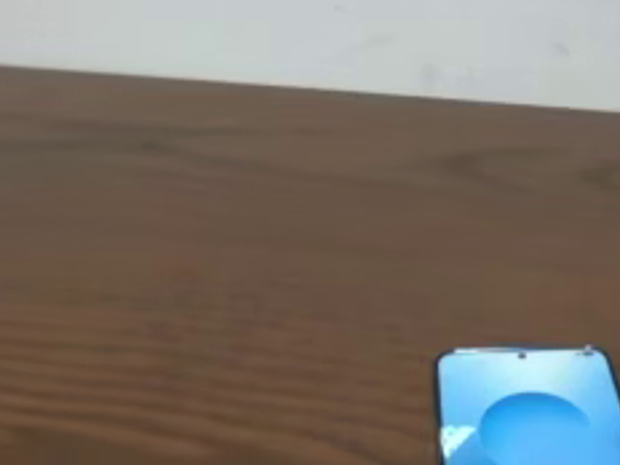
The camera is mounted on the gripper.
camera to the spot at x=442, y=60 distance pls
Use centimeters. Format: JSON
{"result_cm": 59.5}
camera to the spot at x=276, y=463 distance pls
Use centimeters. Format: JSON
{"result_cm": 33.1}
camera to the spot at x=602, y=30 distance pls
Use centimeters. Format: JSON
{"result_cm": 55.7}
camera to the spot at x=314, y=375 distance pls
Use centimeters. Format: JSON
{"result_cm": 37.1}
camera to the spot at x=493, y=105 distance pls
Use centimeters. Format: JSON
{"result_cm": 60.0}
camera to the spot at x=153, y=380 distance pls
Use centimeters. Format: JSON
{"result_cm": 37.5}
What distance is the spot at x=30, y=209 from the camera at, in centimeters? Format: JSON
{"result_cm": 50.4}
